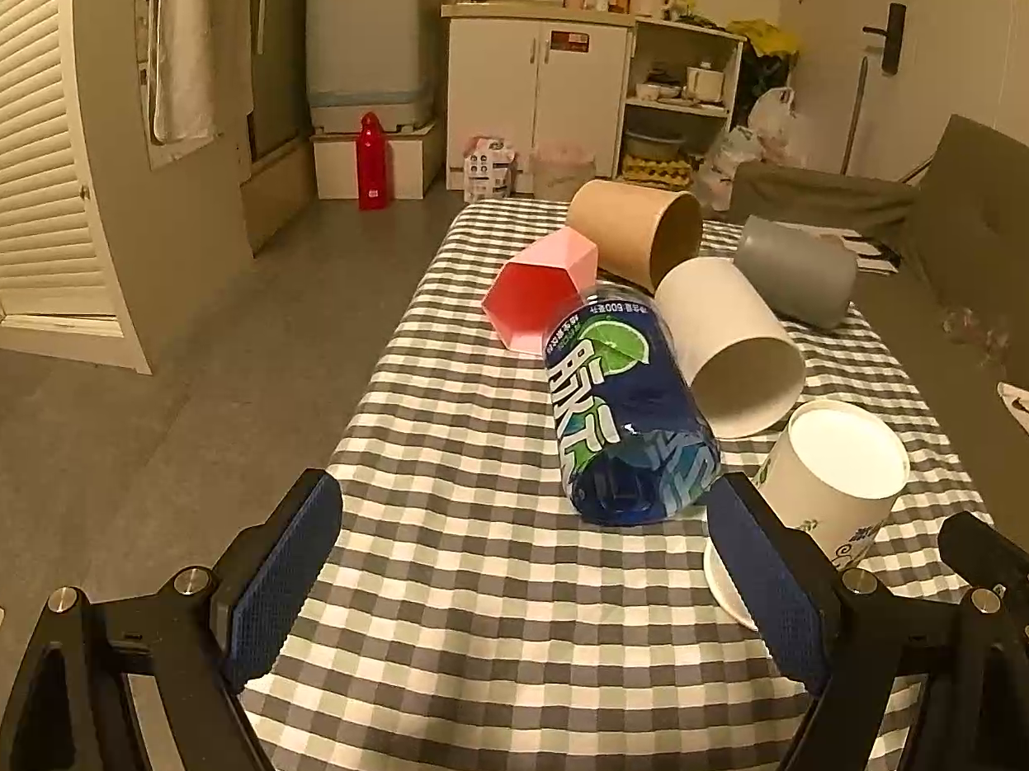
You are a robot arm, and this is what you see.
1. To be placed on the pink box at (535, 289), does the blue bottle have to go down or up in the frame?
up
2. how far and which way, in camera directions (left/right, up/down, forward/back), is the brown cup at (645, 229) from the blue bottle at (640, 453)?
right by 44mm; up by 124mm; forward by 168mm
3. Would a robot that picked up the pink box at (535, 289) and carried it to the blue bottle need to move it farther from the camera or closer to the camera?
closer
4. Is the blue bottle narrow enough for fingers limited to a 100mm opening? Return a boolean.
true
